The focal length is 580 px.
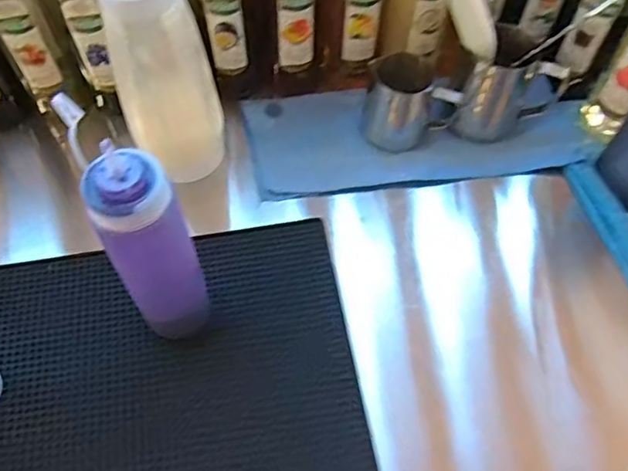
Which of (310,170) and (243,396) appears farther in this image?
(310,170)

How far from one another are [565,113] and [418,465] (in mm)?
843

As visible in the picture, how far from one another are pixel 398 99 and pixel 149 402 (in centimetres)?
41.0

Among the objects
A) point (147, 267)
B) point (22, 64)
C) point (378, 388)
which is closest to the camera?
point (147, 267)

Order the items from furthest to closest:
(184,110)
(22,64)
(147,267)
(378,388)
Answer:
(378,388) > (22,64) > (184,110) > (147,267)

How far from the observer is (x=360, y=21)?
649 millimetres

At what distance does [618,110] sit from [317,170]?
0.34m

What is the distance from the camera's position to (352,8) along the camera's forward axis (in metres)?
0.64

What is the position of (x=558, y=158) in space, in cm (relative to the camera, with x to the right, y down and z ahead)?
(28.5, -9.0, 68.0)

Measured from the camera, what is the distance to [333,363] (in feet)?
1.84

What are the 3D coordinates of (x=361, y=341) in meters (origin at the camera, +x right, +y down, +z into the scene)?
(0.107, 0.238, 1.295)

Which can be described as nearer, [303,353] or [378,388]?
[303,353]

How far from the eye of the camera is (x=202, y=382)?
58.4cm

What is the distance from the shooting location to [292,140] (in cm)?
70.0

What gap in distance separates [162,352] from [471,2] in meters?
0.48

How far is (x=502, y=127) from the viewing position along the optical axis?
0.70 meters

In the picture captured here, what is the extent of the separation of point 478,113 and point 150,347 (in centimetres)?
44.9

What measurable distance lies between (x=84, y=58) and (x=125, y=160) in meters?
0.32

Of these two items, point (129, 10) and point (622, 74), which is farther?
point (622, 74)

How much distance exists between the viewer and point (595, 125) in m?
0.69

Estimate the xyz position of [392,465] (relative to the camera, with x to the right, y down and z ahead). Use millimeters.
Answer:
(169, 494, 1243)

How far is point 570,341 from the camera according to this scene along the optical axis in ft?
2.76

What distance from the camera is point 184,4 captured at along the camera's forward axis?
0.53 metres
